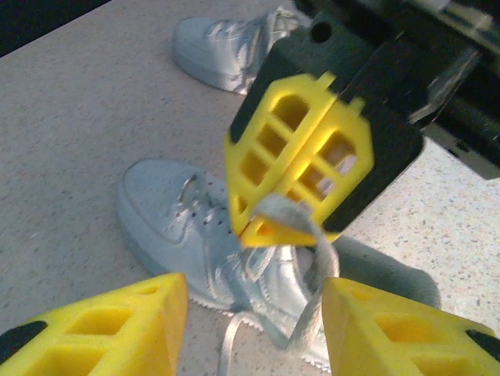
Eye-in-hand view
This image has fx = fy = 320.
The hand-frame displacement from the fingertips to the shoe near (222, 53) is 44 millimeters to the left, 25 millimeters up and 363 millimeters forward.
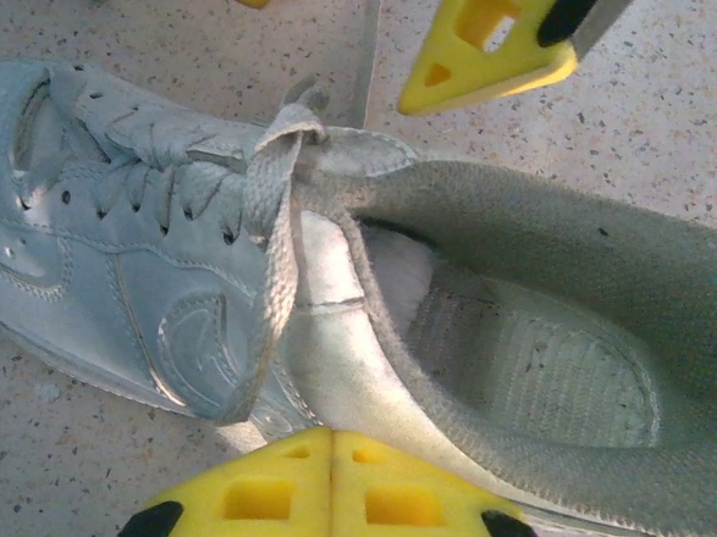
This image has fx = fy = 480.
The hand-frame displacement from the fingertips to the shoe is 7 millimeters to the left, 38 millimeters up and 5 millimeters forward.
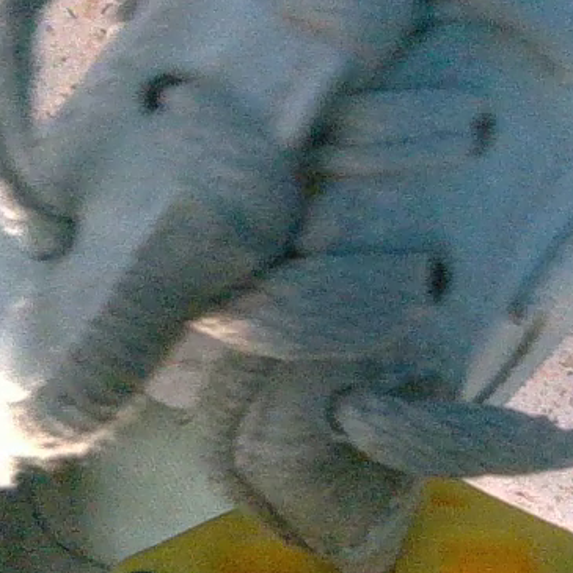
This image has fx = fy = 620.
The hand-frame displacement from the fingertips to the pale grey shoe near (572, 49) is 24 millimeters to the right, 64 millimeters up and 9 millimeters forward.
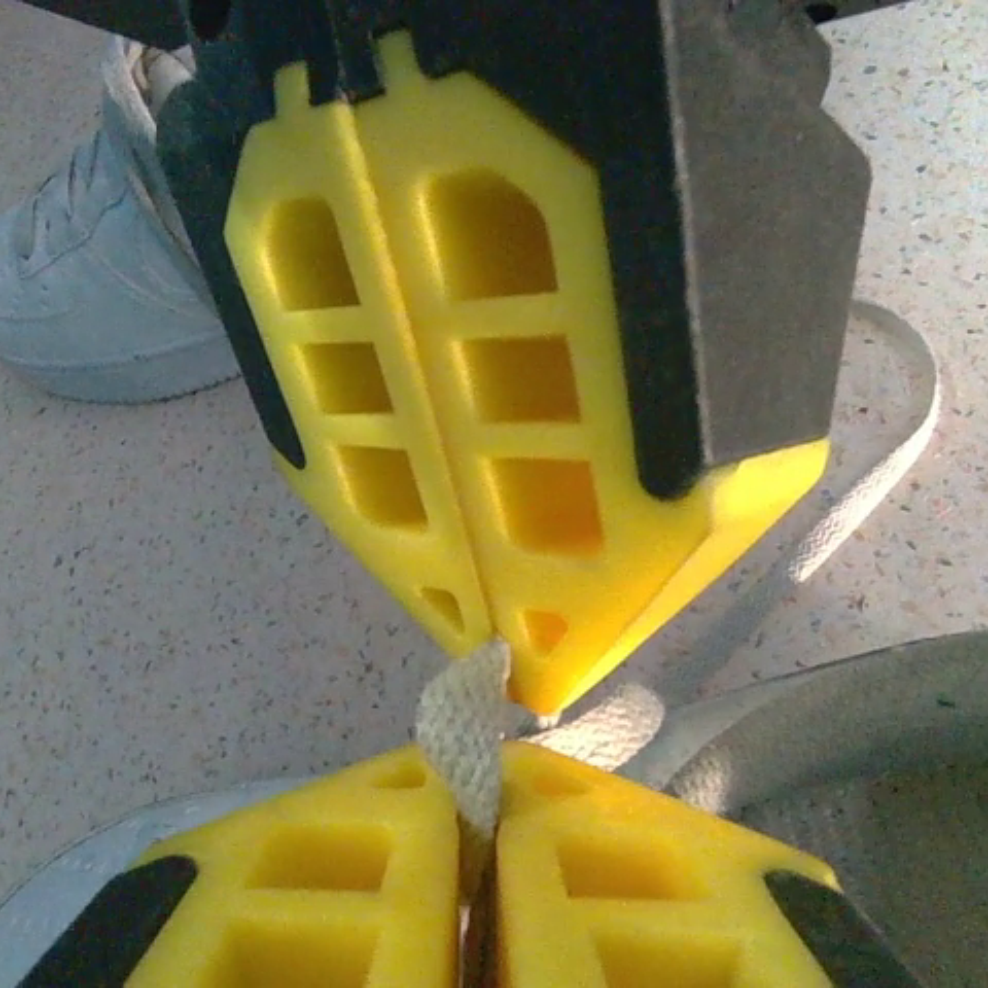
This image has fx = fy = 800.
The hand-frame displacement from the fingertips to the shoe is 135 millimeters to the left, 12 millimeters up and 199 millimeters forward.
